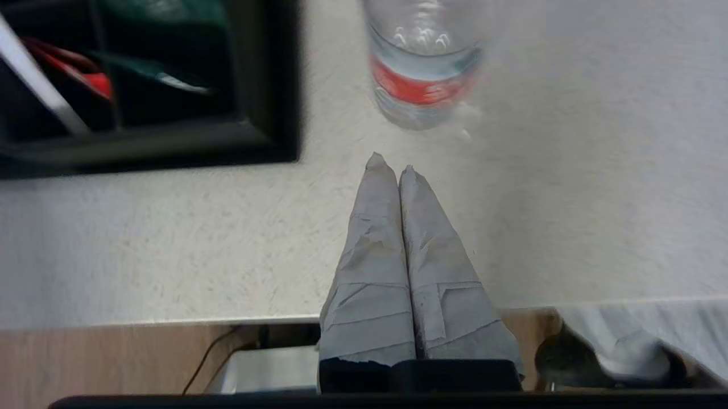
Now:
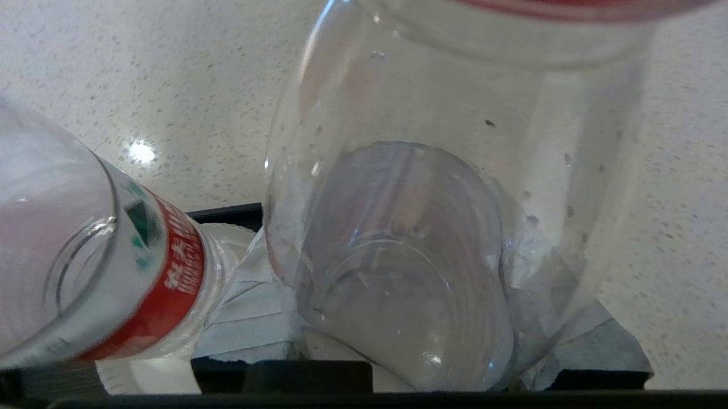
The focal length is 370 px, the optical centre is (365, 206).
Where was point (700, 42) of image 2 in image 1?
out of view
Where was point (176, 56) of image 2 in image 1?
out of view
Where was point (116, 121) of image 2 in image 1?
out of view
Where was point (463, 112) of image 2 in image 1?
out of view
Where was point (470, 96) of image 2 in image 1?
out of view
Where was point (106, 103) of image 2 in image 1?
out of view
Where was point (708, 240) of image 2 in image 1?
out of view
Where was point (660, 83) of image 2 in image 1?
out of view
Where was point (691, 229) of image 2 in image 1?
out of view
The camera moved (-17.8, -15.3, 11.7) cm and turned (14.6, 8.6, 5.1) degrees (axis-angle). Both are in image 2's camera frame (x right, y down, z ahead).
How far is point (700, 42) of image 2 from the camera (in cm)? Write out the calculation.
Match in image 1: out of view, so can't triangulate
Depth by eye ≈ 22.2 cm
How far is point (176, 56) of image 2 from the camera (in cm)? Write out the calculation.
Match in image 1: out of view, so can't triangulate
Depth by eye ≈ 22.7 cm
